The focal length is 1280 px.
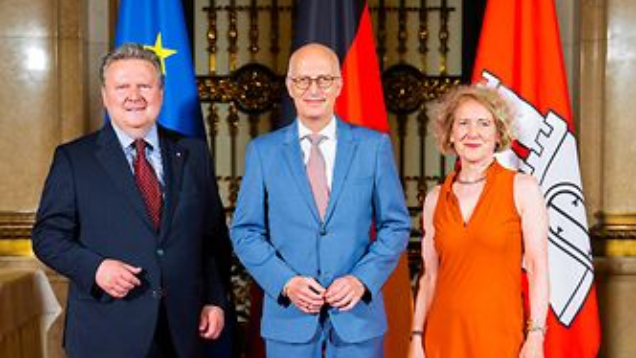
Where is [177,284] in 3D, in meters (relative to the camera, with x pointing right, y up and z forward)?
(-0.48, -0.36, 4.31)

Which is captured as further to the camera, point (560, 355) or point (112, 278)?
point (560, 355)

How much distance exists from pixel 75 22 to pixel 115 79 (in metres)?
5.15

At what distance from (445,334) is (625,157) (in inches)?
210

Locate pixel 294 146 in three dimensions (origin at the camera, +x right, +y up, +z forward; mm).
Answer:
(-81, 110, 4377)

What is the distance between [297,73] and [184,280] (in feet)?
2.62

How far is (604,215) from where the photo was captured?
30.0 ft

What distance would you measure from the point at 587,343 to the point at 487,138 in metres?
1.30

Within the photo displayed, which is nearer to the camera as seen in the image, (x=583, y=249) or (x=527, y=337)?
(x=527, y=337)

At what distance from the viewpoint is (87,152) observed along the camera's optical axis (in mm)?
4356

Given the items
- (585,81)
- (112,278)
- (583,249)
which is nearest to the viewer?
(112,278)

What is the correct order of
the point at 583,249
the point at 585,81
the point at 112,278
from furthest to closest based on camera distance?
the point at 585,81 → the point at 583,249 → the point at 112,278

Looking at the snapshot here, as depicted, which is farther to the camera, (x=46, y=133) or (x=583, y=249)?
(x=46, y=133)

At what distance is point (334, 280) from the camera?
4276mm

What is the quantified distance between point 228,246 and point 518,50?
1.55 meters

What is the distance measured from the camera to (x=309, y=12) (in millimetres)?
5199

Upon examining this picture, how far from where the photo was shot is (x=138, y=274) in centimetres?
423

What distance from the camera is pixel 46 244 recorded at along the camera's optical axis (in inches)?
167

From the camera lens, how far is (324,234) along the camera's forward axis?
14.2ft

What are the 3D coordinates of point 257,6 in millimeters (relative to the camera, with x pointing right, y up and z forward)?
(-474, 1354, 10174)

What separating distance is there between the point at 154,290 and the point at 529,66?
6.21 ft

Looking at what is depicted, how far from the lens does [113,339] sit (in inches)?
167

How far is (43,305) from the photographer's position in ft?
28.9
